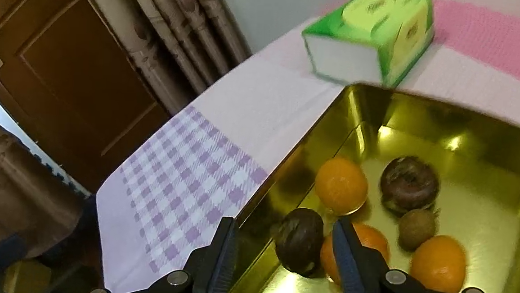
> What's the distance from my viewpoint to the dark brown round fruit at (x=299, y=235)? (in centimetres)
Around 16.2 cm.
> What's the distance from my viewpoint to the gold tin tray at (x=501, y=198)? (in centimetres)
Around 15.3 cm.
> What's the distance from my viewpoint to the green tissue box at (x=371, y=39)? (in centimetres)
Around 22.0 cm.
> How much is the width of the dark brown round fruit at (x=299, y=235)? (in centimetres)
3.0 cm
